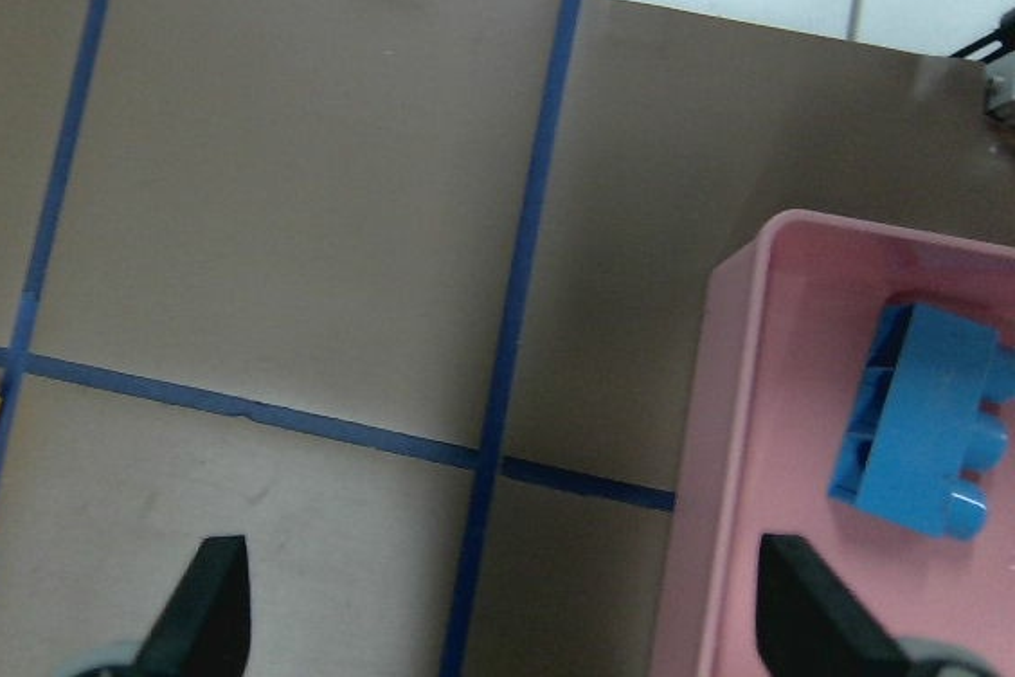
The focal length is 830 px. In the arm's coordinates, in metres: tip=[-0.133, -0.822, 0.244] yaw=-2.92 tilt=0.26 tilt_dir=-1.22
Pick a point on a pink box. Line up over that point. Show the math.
Pink box: at (796, 299)
Where the gripper would land: (493, 440)
Gap right in the image ≈ 0.147 m
Gap up in the image ≈ 0.064 m
Image right, in the arm's axes = (cos(yaw), sin(yaw)) = (cos(-2.92), sin(-2.92)) = (-0.976, -0.220)
Image up, in the arm's axes = (-sin(yaw), cos(yaw)) = (0.220, -0.976)
Move = gap right × image right + gap up × image up = 0.147 × (-0.976, -0.220) + 0.064 × (0.220, -0.976) = (-0.129, -0.095) m
New position = tip + move = (-0.133, -0.822) + (-0.129, -0.095) = (-0.262, -0.917) m
Length of the move = √((-0.129)² + (-0.095)²) = 0.160 m
Lined up to begin with (within 0.02 m)? 0.160 ≥ 0.02, so no
